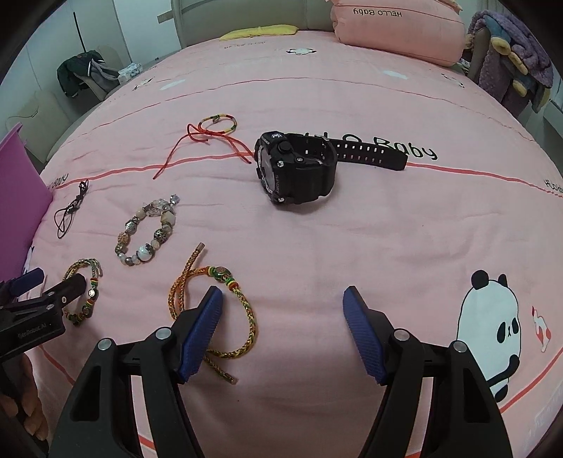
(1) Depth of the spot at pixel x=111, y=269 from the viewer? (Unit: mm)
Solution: The depth is 138 mm.
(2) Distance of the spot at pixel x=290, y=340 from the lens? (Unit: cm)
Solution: It's about 10.7 cm away.
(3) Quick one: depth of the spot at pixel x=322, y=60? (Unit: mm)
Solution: 406 mm, roughly.
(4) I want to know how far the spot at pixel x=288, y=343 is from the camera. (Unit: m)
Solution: About 0.106 m from the camera.
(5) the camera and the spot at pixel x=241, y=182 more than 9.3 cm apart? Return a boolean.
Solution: true
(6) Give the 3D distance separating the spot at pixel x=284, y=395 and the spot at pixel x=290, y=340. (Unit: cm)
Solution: 3.1 cm
